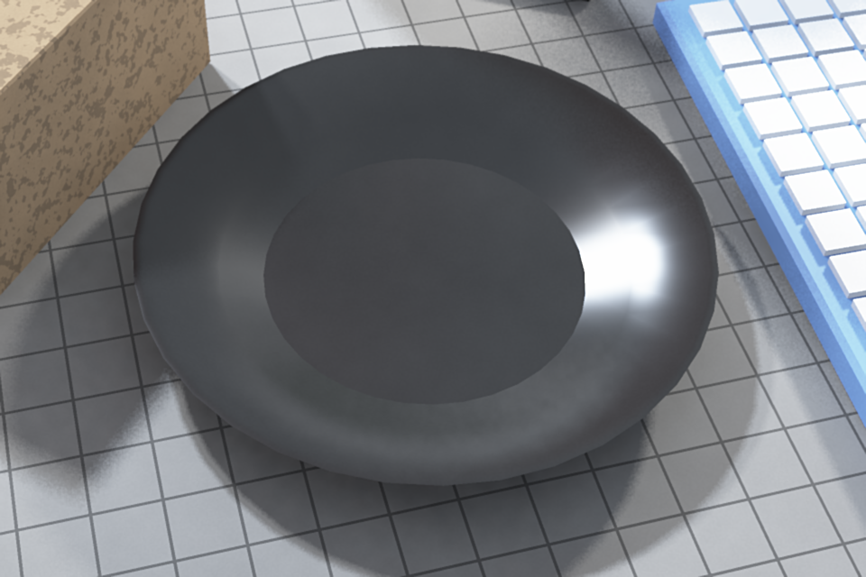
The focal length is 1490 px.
Q: Pixel [204, 207] — depth? Report lengths in mm. No need to be exact. Leave out the unit.
A: 507
Q: What distance separates the plate at pixel [425, 265] from the camera? Report lengths in mm. No need to be exact. Leave out the unit.
A: 508
Q: Depth to pixel [147, 199], please. Report lengths in mm. No need to be exact. Leave out the unit.
A: 498
Q: Measured from the camera, is pixel [368, 27] farther than pixel [461, 334]? Answer yes or no.
A: Yes.
Q: Quick one: depth of pixel [658, 234]? Report lengths in mm. No need to be exact. Leave out the unit.
A: 506
